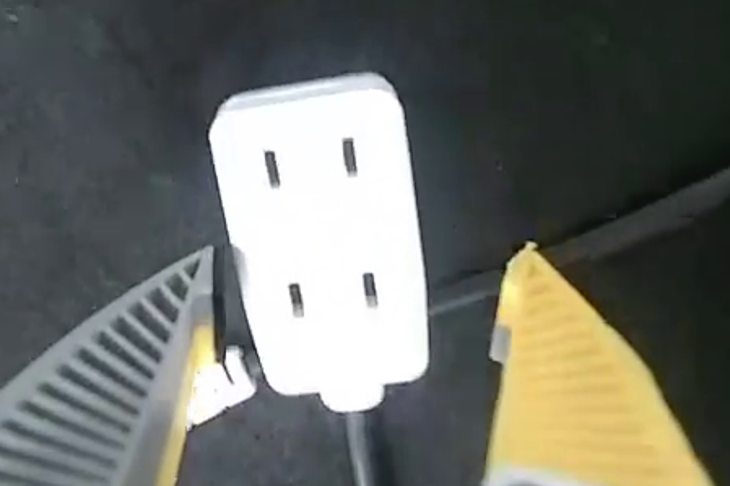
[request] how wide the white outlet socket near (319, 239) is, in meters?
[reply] Around 0.03m across.
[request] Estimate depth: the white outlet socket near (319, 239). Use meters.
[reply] Around 0.12m.
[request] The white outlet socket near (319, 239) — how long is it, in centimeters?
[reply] Looks like 6cm.
